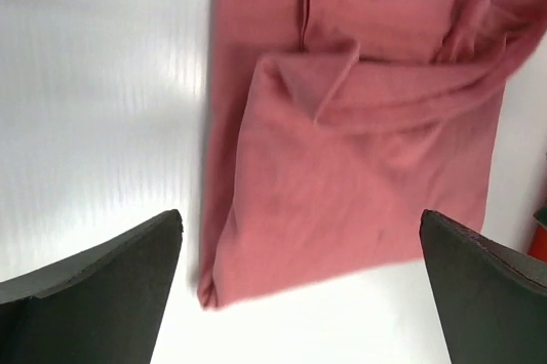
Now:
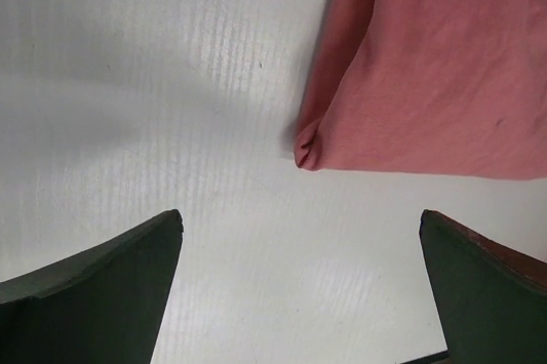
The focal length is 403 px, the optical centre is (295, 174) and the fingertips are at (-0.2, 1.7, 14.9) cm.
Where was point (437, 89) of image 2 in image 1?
[305, 233]
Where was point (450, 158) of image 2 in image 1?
[343, 268]
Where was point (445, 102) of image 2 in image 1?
[317, 239]
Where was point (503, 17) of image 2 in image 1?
[356, 164]
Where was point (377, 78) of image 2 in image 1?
[246, 243]
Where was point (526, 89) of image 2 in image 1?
[398, 206]
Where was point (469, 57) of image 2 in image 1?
[330, 203]
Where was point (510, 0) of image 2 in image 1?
[358, 151]
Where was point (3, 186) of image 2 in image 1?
out of view
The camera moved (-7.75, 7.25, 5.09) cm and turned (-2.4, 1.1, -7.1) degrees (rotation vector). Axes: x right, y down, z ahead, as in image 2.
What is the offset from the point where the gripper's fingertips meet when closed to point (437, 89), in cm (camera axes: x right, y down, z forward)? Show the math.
Same point in image 1: (305, 233)
Lens distortion: small
Corrected for the turn = (305, 233) rotated by (2.4, -1.1, 7.1) degrees = (291, 216)
Parallax in x = 291 - 437 = -146 px
Pixels from centre = 291 - 295 = -4 px
Depth = (focal length * move right - pixels from centre * move ahead) / parallax = (403 * (-7.75) - (-4) * 5.09) / (-146) = (-3123.25 - (-20.36)) / (-146) = -3102.89 / (-146) = 21.3 cm
Right of the camera = (x - centre x) * depth / focal length = (437 - 295) * 21.3 / 403 = 7.5 cm
Down from the camera = (y - centre y) * depth / focal length = (89 - 174) * 21.3 / 403 = -4.5 cm
From the fingertips = (right, down, depth) - fingertips = (7.5, -4.5, 21.3) - (-0.2, 1.7, 14.9) = (7.7, -6.2, 6.4) cm
Between the fingers? no
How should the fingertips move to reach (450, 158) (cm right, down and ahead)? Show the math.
Same point in image 1: (343, 268)
Lens distortion: small
Corrected for the turn = (343, 268) rotated by (2.4, -1.1, 7.1) degrees = (324, 255)
Parallax in x = 324 - 450 = -126 px
Pixels from centre = 324 - 295 = 29 px
Depth = (focal length * move right - pixels from centre * move ahead) / parallax = (403 * (-7.75) - 29 * 5.09) / (-126) = (-3123.25 - 147.61) / (-126) = -3270.86 / (-126) = 26.0 cm
Right of the camera = (x - centre x) * depth / focal length = (450 - 295) * 26.0 / 403 = 10.0 cm
Down from the camera = (y - centre y) * depth / focal length = (158 - 174) * 26.0 / 403 = -1.0 cm
From the fingertips = (right, down, depth) - fingertips = (10.0, -1.0, 26.0) - (-0.2, 1.7, 14.9) = (10.2, -2.7, 11.1) cm
Between the fingers? no
